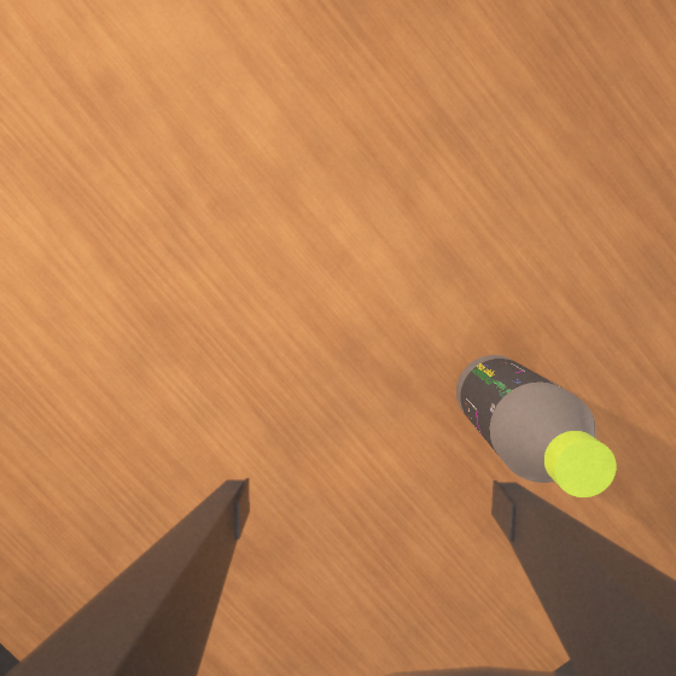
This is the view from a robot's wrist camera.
Quick sanity check: is the spot at pixel (367, 548) closer than 70cm to the end effector tips? Return a boolean. true
Operator check: the spot at pixel (114, 394) left or right of TCP? left
To get my fingers lined up with the bottle, which way and how far do I move sideways? Measure in centimetres. Leave out the unit. Count right as positive. 9.9
Relative to where the hand is now, is the spot at pixel (547, 372) left or right? right
If I'm looking through this camera, how far away is the bottle? Measure in centimetres. Leave out the unit. 26.6
how far ahead along the gripper direction is the spot at pixel (114, 394)
Measure in centimetres. Leave out the unit. 25.9
